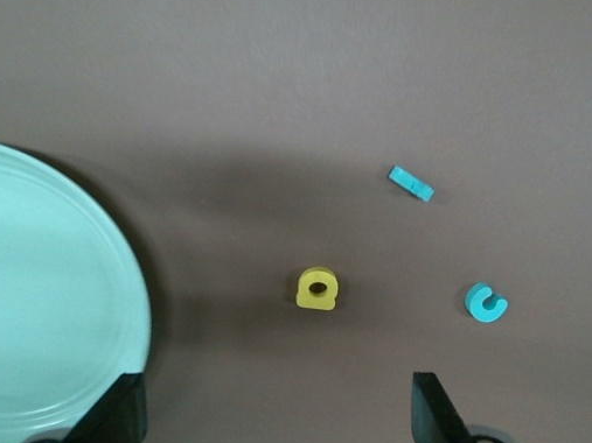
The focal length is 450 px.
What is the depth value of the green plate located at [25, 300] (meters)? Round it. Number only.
0.27
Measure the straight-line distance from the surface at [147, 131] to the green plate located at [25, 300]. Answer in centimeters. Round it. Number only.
13
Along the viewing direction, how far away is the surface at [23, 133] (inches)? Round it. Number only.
10
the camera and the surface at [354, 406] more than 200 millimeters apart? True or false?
True
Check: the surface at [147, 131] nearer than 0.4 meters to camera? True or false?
True
